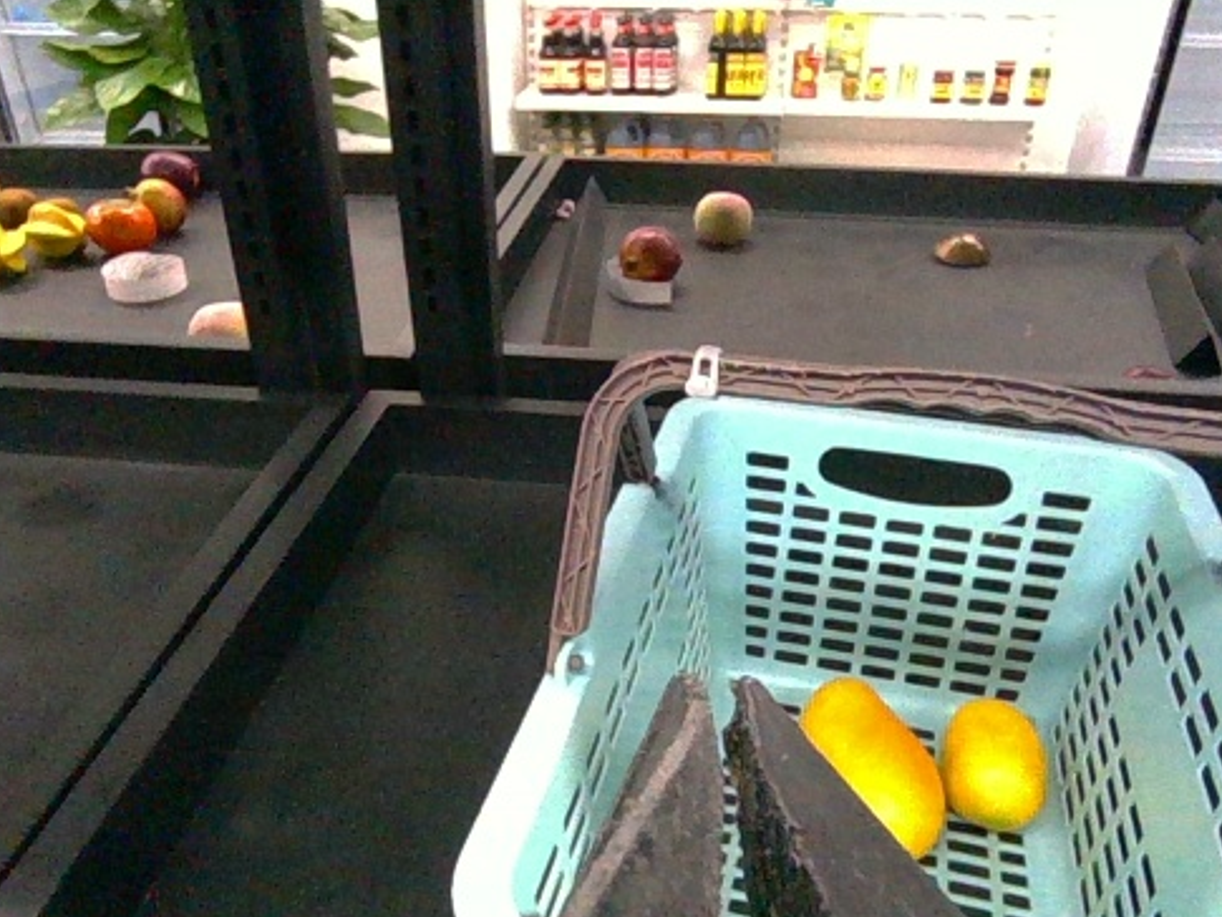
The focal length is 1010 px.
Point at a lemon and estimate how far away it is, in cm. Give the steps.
Location: (850, 721)
Endpoints: (819, 688), (942, 829)
Apparent size = sqrt((942 - 819)^2 + (829 - 688)^2) = 187 px
Actual size: about 9.8 cm
Distance from the camera = focal length * actual size / apparent size = 1010 * 9.8 / 187 = 52.9 cm
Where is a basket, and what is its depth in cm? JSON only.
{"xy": [1198, 895], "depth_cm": 40.1}
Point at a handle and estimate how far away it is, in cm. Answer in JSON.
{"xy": [616, 429], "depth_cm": 39.1}
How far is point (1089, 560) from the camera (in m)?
0.562
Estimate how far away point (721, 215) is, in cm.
143.5
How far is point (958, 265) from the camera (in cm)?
137.5
